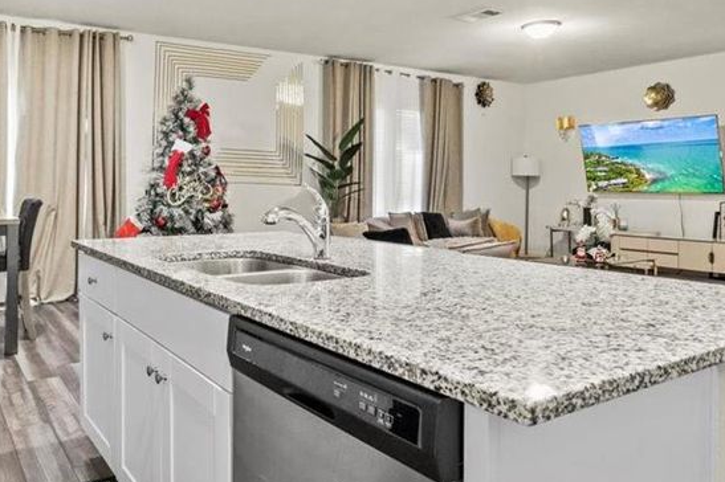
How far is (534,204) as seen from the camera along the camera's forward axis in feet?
29.8

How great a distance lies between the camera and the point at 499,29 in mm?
5752

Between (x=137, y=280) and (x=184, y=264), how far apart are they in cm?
18

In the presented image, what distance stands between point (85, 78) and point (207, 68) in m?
1.27

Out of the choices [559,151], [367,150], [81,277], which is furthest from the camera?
[559,151]

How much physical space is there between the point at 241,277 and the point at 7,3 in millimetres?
3926

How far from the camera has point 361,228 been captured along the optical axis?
6012 mm

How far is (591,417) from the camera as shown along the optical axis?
35.8 inches

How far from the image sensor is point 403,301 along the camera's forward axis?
131 centimetres

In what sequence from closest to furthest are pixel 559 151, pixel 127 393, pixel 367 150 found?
pixel 127 393 → pixel 367 150 → pixel 559 151

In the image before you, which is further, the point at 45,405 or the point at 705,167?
the point at 705,167

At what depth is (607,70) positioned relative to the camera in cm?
805

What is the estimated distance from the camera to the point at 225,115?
6169 millimetres

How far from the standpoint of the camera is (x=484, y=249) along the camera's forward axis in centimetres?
676

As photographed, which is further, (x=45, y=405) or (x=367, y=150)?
(x=367, y=150)

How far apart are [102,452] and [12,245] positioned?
77.2 inches

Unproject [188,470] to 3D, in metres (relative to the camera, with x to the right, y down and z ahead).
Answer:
(-0.41, 0.54, 1.47)

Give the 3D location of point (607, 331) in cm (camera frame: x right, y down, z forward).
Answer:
(38, 14, 108)

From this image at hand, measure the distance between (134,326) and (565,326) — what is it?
1232 millimetres

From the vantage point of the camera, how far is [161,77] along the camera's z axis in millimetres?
5691

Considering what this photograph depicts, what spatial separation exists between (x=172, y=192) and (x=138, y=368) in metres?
3.00

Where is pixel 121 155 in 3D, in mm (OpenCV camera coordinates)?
(-2192, -773, 5375)
